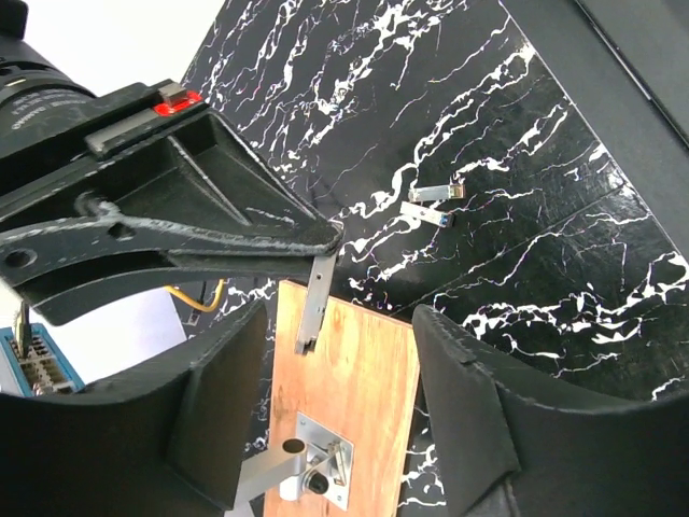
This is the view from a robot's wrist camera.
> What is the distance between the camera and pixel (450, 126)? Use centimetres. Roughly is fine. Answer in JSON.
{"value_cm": 41}
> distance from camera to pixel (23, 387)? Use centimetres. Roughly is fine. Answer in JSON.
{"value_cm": 34}
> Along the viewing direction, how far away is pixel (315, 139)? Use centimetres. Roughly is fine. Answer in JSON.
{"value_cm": 52}
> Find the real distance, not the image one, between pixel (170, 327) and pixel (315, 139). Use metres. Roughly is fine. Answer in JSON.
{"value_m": 0.47}
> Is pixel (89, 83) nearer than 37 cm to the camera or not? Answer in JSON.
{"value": false}
